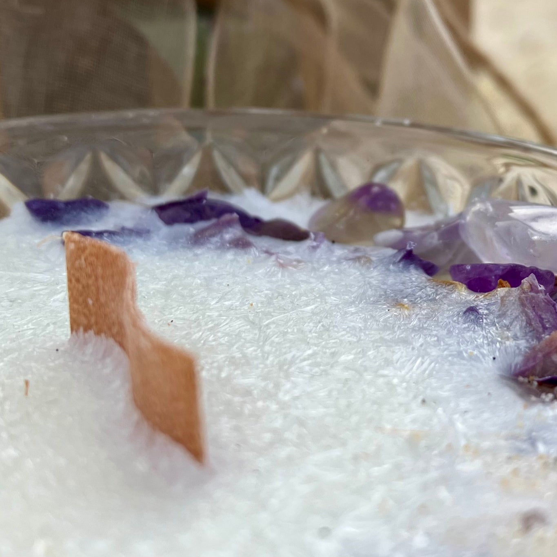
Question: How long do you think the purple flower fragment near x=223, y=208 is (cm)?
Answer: 1.6 cm

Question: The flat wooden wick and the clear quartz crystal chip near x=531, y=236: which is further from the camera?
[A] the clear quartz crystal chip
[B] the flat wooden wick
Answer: A

